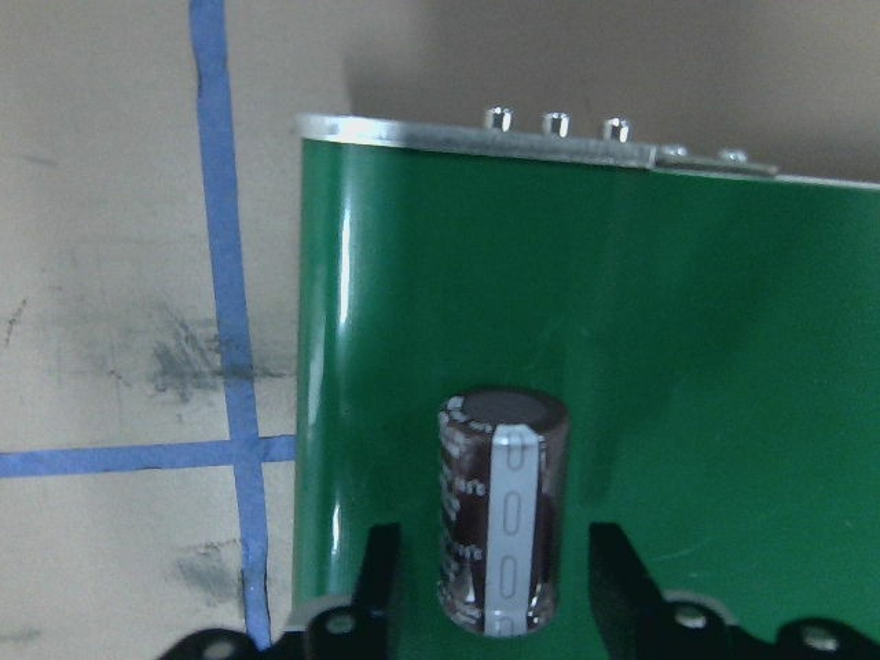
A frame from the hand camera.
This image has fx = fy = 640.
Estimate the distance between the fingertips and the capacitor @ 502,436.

About 4.6 cm.

